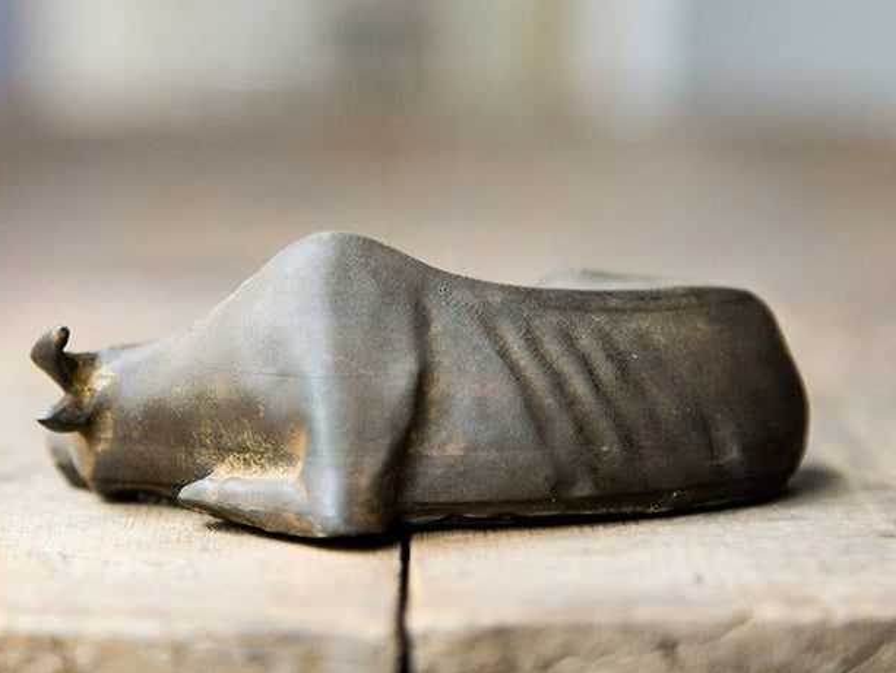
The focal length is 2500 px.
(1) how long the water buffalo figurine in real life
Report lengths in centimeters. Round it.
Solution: 13 centimeters
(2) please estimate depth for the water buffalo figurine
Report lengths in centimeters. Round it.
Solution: 41 centimeters
